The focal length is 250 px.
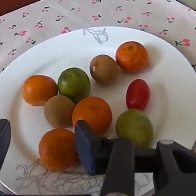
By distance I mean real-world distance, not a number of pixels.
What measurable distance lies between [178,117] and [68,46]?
14.9 cm

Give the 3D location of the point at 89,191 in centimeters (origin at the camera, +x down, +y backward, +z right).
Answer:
(6.5, -17.0, -0.4)

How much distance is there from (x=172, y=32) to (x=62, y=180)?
205 mm

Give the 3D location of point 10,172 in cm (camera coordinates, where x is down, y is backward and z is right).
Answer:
(6.0, -18.5, -6.6)

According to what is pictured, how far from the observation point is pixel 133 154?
0.290 feet

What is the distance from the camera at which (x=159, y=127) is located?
0.201 meters

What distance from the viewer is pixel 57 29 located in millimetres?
328

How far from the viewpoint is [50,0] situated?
382mm

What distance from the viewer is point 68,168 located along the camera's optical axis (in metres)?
0.183

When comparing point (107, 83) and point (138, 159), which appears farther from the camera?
point (107, 83)

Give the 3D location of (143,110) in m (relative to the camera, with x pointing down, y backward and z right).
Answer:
(0.011, -0.217, 0.040)

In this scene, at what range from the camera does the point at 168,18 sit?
305mm

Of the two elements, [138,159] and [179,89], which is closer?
[138,159]

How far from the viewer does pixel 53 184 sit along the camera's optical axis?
177 millimetres

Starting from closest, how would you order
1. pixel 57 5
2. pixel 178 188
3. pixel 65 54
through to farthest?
pixel 178 188
pixel 65 54
pixel 57 5

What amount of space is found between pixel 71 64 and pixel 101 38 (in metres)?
0.045

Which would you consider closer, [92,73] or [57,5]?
[92,73]

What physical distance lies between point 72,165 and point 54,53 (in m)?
0.141

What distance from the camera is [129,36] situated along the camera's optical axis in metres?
0.271

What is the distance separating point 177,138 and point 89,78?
107mm

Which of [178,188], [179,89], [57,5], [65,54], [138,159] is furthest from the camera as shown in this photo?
[57,5]

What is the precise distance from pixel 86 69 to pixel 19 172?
12.6cm

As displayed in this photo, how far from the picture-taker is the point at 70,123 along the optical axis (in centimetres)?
20.7
